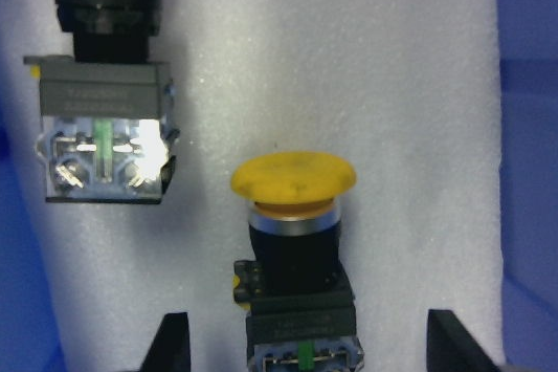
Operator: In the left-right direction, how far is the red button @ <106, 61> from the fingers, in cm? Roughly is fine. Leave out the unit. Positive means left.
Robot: +6
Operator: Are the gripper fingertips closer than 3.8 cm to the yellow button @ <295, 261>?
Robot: Yep.
